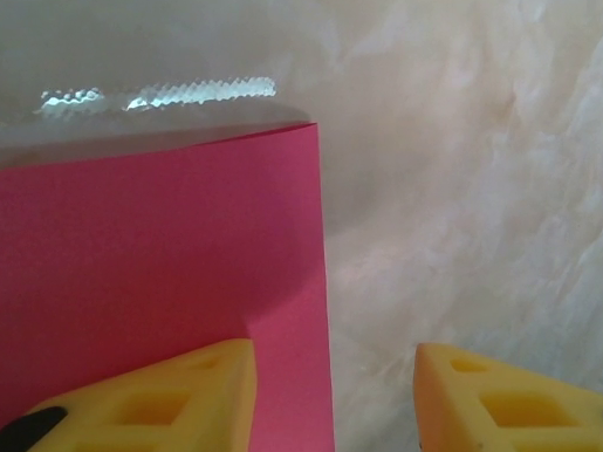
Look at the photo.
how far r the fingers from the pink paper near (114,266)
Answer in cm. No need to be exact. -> 5 centimetres
